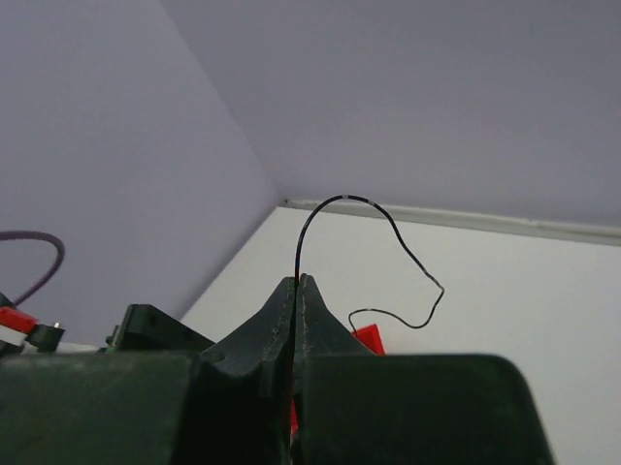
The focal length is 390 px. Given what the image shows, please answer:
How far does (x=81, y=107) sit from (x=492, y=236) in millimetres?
757

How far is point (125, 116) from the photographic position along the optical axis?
71.8cm

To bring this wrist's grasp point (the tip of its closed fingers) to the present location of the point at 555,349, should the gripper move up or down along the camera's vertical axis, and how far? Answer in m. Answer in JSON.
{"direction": "down", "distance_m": 0.131}

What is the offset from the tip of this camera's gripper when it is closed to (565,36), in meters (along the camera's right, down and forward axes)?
(0.299, -0.251, 0.292)

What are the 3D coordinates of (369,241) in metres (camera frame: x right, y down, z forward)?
(0.117, 0.013, 0.794)

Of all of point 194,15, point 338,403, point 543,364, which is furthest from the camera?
point 194,15

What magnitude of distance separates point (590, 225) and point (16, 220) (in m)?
0.936

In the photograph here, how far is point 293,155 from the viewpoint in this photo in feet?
2.943

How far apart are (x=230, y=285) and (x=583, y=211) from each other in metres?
0.690

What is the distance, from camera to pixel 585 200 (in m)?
0.584

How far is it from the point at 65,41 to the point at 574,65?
755 mm

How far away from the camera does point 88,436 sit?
0.030 m

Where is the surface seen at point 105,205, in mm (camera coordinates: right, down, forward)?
(-393, -56, 723)

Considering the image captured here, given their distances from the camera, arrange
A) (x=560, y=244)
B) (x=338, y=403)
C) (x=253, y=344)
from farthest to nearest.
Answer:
(x=560, y=244) → (x=253, y=344) → (x=338, y=403)

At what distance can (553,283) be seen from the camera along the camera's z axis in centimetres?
56.5

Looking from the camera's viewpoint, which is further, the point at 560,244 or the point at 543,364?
the point at 560,244

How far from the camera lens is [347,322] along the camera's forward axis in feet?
2.183

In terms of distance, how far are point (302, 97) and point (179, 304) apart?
53.4 cm

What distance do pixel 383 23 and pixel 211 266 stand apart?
0.641m

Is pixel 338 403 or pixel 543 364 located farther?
pixel 543 364

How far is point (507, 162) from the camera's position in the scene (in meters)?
0.609

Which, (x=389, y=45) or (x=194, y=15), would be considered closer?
(x=389, y=45)

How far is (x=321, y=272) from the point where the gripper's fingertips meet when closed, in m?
0.636

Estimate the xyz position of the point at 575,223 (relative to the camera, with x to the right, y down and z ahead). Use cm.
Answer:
(43.3, -2.0, 62.3)

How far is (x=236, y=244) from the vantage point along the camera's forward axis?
3.181ft

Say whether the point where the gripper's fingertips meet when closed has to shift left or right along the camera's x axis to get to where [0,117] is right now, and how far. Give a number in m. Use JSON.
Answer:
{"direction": "left", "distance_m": 0.478}

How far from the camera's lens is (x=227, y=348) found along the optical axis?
0.079 metres
